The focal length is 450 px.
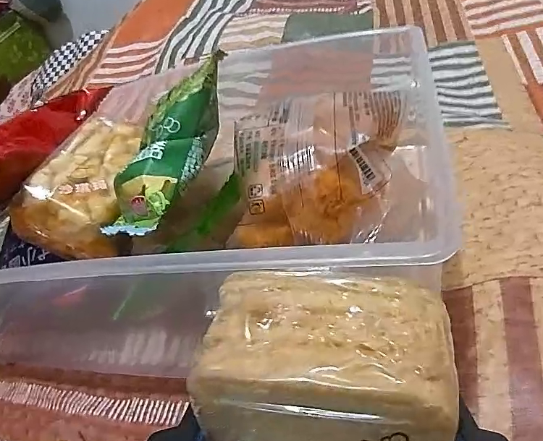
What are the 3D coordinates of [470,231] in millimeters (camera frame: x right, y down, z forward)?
(85, 3, 179)

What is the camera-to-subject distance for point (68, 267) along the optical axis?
127mm

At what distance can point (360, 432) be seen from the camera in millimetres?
78

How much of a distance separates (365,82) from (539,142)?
0.328ft

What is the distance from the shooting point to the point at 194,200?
167mm

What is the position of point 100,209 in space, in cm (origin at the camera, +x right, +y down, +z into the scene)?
(-6.8, -0.6, 17.0)

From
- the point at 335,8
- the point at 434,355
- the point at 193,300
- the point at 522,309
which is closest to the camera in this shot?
the point at 434,355

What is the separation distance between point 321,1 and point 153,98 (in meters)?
0.514

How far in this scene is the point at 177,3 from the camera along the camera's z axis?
680mm

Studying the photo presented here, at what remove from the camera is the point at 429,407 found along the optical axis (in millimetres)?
73

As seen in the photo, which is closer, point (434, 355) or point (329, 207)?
point (434, 355)

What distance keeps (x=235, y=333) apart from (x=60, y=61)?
1115 millimetres

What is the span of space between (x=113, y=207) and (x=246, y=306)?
0.322ft

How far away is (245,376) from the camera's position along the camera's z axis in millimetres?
82

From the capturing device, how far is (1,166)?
0.165 metres

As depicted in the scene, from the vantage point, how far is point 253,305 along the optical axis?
0.319ft

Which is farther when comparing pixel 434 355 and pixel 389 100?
pixel 389 100

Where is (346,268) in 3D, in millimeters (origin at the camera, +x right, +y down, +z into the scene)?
(17, 11, 98)

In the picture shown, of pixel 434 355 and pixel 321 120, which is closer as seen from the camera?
pixel 434 355

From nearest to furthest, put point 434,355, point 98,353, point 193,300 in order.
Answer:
point 434,355 → point 193,300 → point 98,353

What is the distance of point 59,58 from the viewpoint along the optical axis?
98.4 centimetres

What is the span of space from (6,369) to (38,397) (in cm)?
4.2

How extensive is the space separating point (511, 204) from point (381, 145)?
0.252 ft
